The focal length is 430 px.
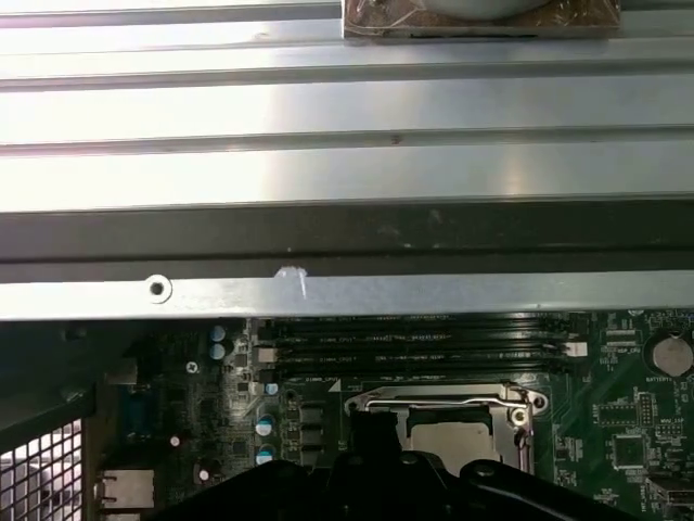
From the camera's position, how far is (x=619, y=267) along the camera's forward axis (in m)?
0.07

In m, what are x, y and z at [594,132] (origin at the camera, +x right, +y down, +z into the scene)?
(0.146, -0.077, 0.248)

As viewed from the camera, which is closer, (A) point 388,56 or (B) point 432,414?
(B) point 432,414

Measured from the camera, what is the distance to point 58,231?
0.07 metres

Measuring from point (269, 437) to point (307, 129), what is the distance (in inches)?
6.72

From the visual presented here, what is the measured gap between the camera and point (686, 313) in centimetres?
22.0

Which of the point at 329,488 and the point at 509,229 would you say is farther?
the point at 329,488

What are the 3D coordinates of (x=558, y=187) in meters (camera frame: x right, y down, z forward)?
(0.124, -0.045, 0.246)

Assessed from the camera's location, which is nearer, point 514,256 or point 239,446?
point 514,256

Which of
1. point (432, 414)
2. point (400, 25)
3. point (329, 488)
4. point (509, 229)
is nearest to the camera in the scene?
point (509, 229)

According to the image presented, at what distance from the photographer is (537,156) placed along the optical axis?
0.815 ft

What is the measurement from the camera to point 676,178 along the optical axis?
0.800 feet

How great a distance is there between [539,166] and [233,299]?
0.748 feet

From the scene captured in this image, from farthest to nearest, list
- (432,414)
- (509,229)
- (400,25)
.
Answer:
(400,25) > (432,414) > (509,229)

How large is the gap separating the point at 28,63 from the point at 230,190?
5.65 inches

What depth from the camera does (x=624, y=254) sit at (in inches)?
2.85

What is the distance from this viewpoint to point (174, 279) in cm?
7.3

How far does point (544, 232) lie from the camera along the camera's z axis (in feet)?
0.24

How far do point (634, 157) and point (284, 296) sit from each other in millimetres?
256

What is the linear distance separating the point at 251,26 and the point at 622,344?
0.27 metres

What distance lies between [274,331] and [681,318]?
208 millimetres

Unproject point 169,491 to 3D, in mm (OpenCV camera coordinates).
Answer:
(-86, 111, 210)

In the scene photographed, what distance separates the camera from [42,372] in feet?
0.43
